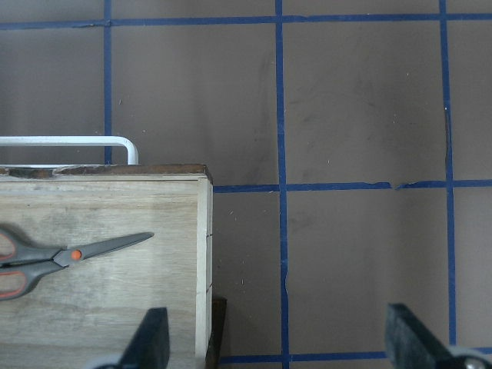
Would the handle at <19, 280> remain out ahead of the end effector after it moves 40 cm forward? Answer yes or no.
No.
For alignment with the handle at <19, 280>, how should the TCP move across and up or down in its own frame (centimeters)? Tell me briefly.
It's 25.6 cm left and 6.5 cm down.
